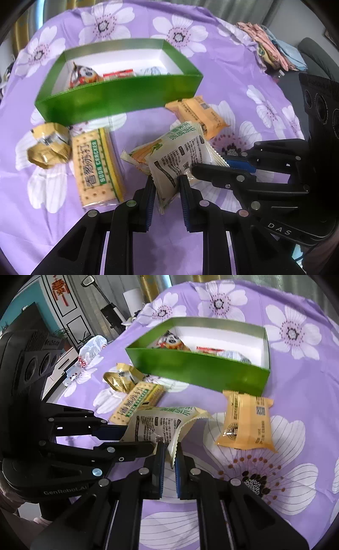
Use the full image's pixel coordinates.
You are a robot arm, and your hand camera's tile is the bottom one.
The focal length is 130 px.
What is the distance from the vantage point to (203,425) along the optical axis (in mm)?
178

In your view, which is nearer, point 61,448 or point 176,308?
point 61,448

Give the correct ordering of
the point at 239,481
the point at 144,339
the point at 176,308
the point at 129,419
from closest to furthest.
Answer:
1. the point at 239,481
2. the point at 129,419
3. the point at 144,339
4. the point at 176,308

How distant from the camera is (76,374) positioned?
0.70 meters

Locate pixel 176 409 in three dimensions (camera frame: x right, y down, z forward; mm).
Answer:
(6, -4, 129)

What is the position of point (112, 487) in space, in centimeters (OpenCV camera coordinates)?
(-3.5, 4.5, 6.4)

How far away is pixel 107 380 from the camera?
24.0 centimetres

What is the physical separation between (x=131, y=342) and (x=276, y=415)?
48.1 cm

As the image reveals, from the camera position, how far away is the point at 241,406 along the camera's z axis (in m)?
0.15

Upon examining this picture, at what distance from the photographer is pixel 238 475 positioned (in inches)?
4.96

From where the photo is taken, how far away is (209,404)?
19.7 centimetres

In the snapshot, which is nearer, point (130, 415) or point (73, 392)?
point (130, 415)

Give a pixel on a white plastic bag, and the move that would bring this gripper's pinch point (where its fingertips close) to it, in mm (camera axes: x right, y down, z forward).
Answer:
(93, 344), offset (-498, -479, 522)

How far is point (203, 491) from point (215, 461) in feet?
0.31

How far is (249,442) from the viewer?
126 millimetres

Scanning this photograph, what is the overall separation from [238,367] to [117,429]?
0.546 ft

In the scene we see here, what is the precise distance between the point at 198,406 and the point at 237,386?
2.67 inches

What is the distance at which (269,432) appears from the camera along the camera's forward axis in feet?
0.39
